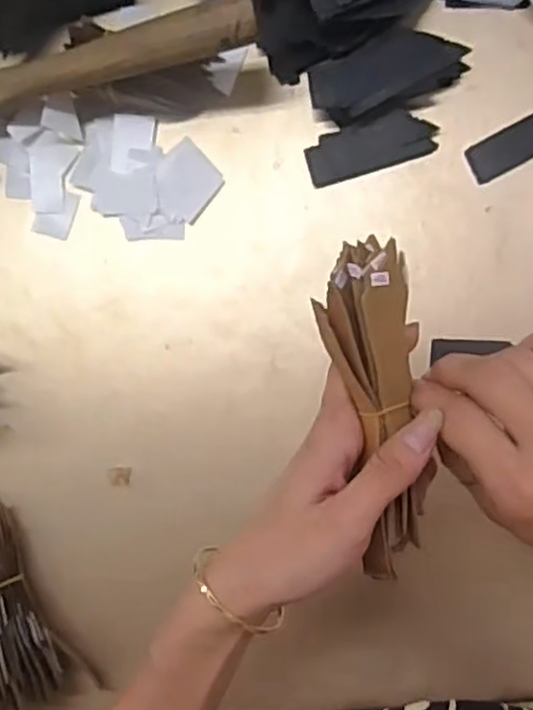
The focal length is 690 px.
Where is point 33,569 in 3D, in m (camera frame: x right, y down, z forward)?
(-0.155, 0.143, 0.446)

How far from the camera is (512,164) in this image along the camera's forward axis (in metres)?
0.423

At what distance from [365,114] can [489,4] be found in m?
0.093

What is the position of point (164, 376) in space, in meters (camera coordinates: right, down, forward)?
(-0.065, 0.016, 0.441)

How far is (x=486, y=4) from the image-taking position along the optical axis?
428 millimetres

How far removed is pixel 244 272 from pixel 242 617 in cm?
22.4

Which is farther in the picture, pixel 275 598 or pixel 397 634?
pixel 397 634

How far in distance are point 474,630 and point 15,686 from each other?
0.947 feet

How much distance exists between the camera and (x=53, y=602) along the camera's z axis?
44.4 centimetres

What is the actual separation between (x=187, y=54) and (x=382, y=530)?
0.904 ft

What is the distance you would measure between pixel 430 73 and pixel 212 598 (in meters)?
0.312

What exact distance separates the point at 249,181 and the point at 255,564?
0.251 metres

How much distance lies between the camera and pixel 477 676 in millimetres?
402

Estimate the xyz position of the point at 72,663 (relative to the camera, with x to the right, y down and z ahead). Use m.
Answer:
(-0.128, 0.203, 0.433)

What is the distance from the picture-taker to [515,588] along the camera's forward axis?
39.7cm

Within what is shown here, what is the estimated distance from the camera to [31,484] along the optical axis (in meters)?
0.448

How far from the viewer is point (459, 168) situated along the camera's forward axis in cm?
42.7

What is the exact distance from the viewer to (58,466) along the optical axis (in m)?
0.445

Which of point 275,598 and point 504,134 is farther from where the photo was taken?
point 504,134

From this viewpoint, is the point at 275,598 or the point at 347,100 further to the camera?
the point at 347,100

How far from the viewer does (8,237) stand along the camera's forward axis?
1.502ft
